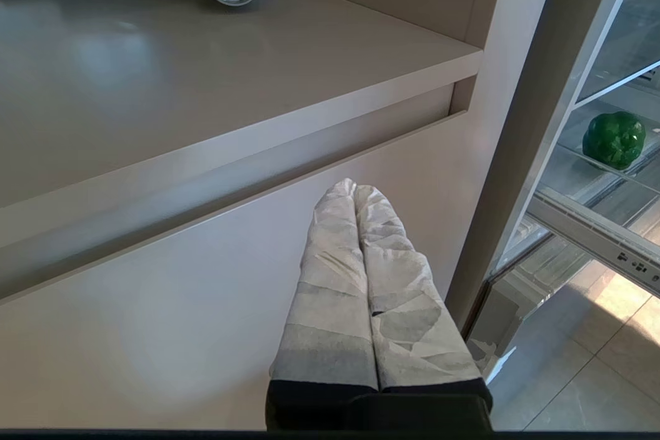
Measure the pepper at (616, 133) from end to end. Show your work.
Real size ~ 8.3 cm
Endpoints: (603, 162), (626, 112)
Apparent size = sqrt((626 - 603)**2 + (162 - 112)**2) = 55 px
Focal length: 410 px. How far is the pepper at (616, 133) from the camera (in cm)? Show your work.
Distance from the camera = focal length * real size / apparent size = 410 * 8.3 / 55 = 61.9 cm
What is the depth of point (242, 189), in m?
0.236
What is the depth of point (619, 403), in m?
1.175
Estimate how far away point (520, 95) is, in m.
0.385
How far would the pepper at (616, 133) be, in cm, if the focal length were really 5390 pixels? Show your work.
Distance from the camera = focal length * real size / apparent size = 5390 * 8.3 / 55 = 813.4 cm
